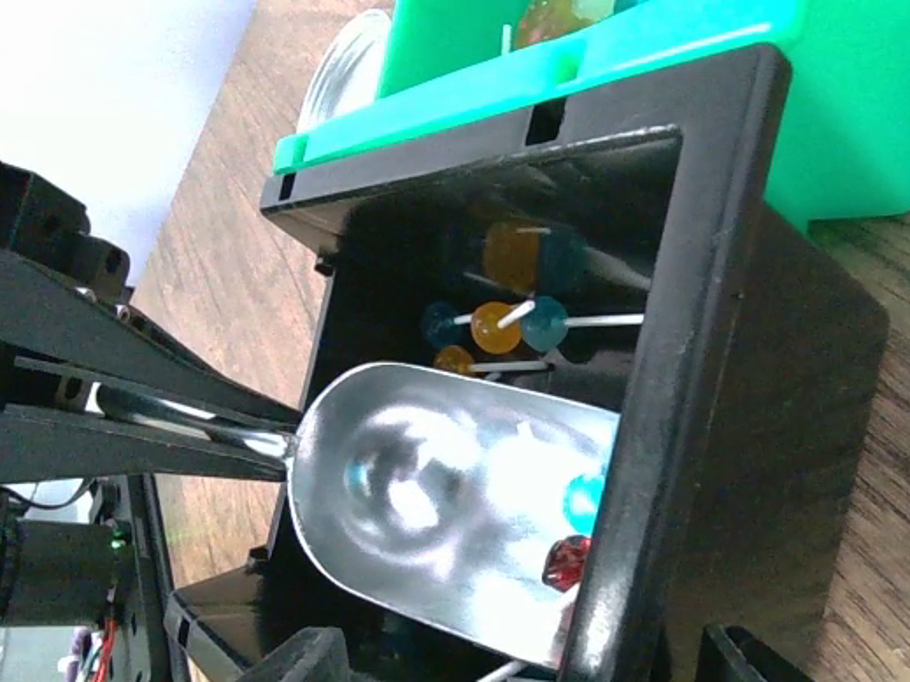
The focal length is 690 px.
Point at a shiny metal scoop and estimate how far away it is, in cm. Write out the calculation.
Position in the image: (430, 477)
Endpoints: (387, 607), (444, 372)
Size in the image = sqrt((444 - 387)^2 + (607 - 372)^2) = 242 px
True size: about 5.8 cm
Depth = focal length * true size / size in the image = 690 * 5.8 / 242 = 16.5 cm
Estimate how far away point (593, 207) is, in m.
0.12
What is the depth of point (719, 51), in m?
0.08
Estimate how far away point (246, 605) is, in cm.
17.9
